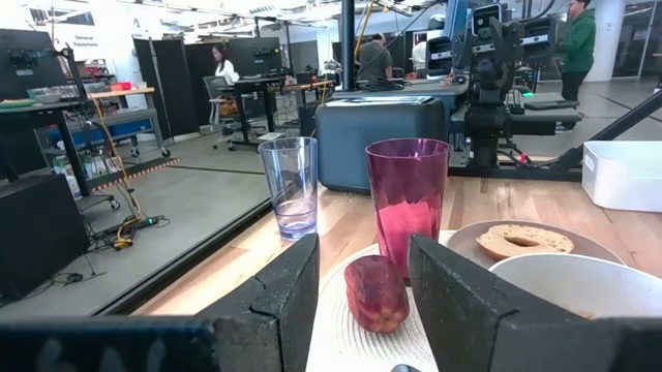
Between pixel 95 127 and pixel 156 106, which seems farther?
pixel 156 106

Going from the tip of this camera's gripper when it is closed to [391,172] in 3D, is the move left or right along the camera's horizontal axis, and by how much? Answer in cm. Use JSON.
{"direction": "right", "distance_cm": 4.8}

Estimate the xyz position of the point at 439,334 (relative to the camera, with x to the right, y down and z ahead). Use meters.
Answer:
(0.026, 0.036, 0.082)

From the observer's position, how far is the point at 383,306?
30.4cm

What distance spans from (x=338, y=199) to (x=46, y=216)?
2.223 meters

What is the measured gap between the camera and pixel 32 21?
3856mm

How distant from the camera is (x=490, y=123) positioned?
0.666 m

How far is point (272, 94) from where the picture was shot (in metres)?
4.697

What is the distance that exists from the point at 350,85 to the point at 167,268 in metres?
0.972

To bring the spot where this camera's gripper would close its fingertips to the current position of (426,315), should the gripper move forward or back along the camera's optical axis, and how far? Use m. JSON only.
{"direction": "back", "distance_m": 0.020}

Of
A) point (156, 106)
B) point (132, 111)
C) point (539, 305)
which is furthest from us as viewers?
point (156, 106)

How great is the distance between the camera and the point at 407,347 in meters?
0.307

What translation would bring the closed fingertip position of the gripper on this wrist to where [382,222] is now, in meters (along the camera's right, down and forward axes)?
(0.044, 0.019, 0.266)

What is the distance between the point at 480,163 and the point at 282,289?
736 millimetres

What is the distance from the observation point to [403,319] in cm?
31.5

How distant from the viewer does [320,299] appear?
0.382 m

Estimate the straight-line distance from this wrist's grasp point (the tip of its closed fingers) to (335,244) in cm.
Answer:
39.4

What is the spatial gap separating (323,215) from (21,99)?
2914 mm

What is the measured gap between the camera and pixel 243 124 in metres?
4.764

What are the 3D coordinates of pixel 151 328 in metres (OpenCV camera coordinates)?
(-0.019, 0.015, 0.035)

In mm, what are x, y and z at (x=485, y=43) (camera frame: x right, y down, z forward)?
(241, -231, 529)

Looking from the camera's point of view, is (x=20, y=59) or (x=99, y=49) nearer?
(x=20, y=59)

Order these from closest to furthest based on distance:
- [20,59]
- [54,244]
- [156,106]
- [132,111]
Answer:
1. [54,244]
2. [20,59]
3. [132,111]
4. [156,106]

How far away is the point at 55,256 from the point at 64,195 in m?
0.389

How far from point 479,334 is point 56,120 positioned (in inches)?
141.56

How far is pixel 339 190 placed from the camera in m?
0.706

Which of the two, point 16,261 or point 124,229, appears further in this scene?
point 124,229
